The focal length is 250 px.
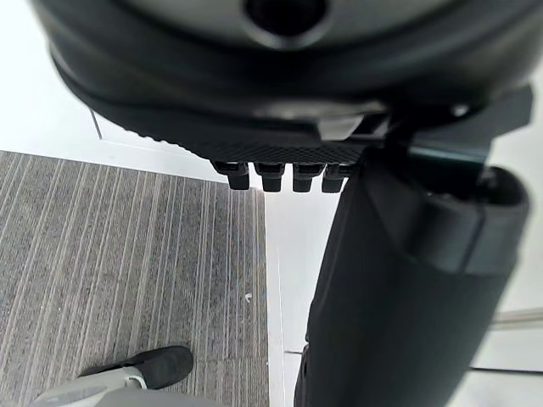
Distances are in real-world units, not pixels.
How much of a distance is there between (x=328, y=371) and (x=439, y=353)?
0.027m

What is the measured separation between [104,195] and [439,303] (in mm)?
706

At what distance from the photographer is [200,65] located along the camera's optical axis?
1.80 inches

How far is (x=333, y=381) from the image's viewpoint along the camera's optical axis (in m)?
0.060

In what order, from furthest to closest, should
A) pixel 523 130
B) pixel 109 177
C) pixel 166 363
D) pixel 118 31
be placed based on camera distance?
pixel 109 177, pixel 166 363, pixel 523 130, pixel 118 31

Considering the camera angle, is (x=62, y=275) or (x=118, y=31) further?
(x=62, y=275)

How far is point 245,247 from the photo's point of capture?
2.201ft

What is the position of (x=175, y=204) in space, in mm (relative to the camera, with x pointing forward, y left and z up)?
(643, 274, 29)

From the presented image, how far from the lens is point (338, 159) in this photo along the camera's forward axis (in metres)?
0.064

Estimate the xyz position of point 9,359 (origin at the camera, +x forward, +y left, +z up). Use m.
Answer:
(0.443, 0.497, -0.259)

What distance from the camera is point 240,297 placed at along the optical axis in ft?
2.033

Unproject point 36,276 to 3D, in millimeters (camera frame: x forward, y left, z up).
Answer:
(493, 485, -119)

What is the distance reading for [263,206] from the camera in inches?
28.97

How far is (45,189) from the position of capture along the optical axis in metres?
0.550

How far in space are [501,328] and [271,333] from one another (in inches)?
19.53

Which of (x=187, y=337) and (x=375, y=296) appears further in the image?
(x=187, y=337)

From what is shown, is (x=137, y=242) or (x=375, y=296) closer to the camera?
(x=375, y=296)

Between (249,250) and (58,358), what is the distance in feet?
1.398

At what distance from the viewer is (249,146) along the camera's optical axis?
0.061 metres

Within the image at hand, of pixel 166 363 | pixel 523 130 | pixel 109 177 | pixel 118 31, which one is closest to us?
pixel 118 31

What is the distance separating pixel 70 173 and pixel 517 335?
0.782 metres

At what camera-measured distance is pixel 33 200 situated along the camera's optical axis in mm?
535

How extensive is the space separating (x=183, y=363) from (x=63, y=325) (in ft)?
0.786
